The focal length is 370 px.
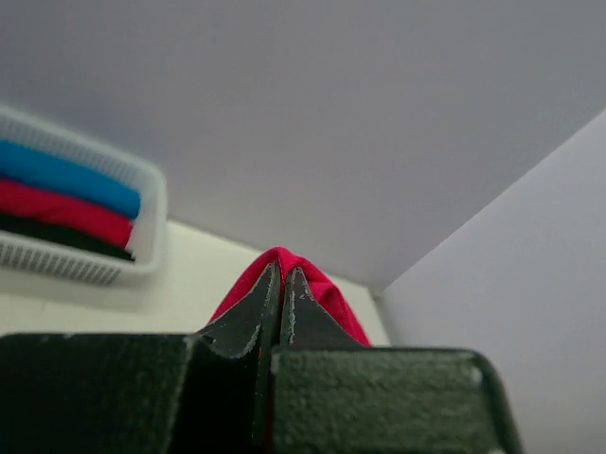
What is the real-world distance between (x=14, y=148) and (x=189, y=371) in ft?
2.360

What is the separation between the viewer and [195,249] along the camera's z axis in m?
0.796

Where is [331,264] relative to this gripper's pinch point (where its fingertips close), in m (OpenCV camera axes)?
(0.090, 0.079, 0.883)

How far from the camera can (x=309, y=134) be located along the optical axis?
0.719 m

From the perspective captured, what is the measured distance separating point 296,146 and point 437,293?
594mm

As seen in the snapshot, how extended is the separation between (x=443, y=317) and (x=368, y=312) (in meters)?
0.201

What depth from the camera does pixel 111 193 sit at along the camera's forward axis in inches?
25.38

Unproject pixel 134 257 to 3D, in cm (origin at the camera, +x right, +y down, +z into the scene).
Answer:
(-27.6, 4.7, 61.2)

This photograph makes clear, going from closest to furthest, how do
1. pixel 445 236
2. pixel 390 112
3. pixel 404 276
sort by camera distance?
pixel 390 112 → pixel 445 236 → pixel 404 276

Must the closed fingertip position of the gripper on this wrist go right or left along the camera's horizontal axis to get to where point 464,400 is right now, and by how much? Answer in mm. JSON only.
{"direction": "right", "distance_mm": 19}

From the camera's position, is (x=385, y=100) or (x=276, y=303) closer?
(x=276, y=303)

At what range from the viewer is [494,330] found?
873 millimetres

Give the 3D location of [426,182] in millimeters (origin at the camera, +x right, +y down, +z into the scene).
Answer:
(294, -112, 871)

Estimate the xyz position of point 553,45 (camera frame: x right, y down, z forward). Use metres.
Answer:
(0.470, -0.343, 0.684)

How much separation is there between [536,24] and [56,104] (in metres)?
0.830

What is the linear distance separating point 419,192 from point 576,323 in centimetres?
42.0

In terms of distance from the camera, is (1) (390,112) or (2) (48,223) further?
(1) (390,112)

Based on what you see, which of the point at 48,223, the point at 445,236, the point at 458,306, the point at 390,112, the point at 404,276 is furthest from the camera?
the point at 404,276

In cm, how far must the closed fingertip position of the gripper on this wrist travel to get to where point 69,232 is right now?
54.8

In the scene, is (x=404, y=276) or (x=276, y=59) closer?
(x=276, y=59)

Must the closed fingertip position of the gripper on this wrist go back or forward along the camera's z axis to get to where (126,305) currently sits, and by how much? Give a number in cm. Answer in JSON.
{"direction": "forward", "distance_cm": 46.0}

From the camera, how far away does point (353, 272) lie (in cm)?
108.3

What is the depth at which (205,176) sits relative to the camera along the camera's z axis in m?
0.744

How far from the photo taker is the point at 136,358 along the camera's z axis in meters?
0.033

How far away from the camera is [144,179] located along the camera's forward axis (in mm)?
703

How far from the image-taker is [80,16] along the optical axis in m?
0.513

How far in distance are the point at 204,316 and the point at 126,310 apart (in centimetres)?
13.6
